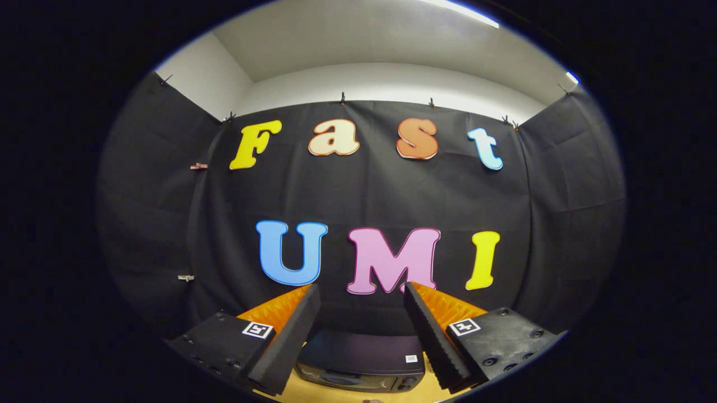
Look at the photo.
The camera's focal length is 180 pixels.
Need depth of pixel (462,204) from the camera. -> around 72.2 cm
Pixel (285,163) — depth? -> around 77.5 cm
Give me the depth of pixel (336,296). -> around 64.9 cm
